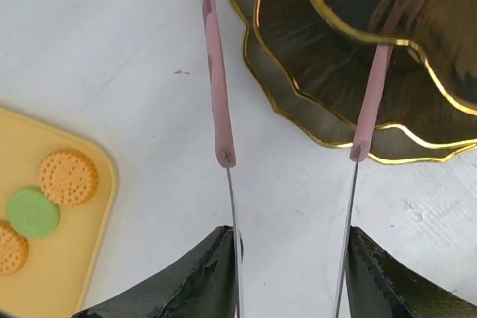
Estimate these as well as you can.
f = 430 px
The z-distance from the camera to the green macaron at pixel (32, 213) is 362 millimetres.
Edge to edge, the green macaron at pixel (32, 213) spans 45 millimetres.
